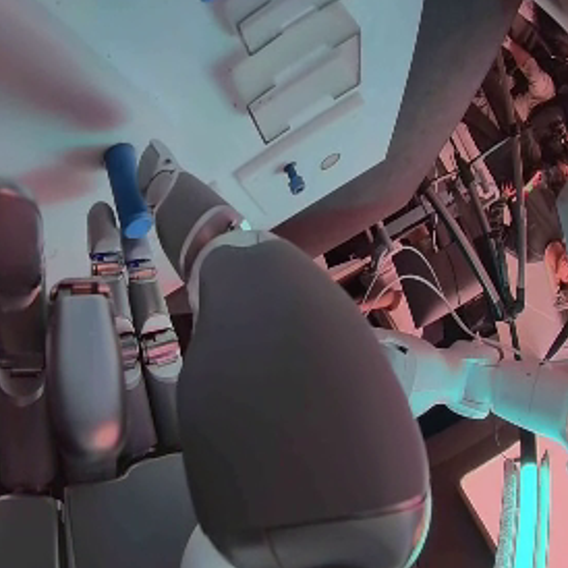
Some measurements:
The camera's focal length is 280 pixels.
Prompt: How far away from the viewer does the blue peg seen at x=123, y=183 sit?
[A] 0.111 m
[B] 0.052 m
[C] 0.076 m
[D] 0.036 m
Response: [A] 0.111 m

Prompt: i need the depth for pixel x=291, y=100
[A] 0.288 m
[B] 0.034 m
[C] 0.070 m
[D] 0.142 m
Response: [D] 0.142 m

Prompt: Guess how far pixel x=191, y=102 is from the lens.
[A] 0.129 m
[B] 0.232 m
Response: [A] 0.129 m

